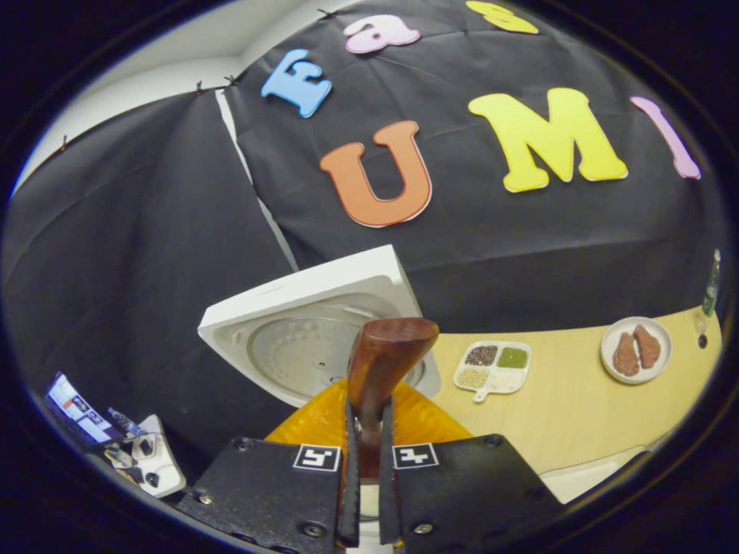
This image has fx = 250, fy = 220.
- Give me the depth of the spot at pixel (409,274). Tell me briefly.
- Depth: 71.4 cm.
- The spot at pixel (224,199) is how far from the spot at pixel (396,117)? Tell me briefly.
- Approximately 57.2 cm.
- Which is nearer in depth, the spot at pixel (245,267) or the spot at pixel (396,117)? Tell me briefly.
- Looks like the spot at pixel (396,117).
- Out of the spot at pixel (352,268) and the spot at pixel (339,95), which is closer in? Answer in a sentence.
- The spot at pixel (352,268) is in front.
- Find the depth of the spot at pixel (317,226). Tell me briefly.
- Approximately 77.1 cm.
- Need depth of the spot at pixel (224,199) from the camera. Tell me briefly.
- Roughly 63.6 cm.
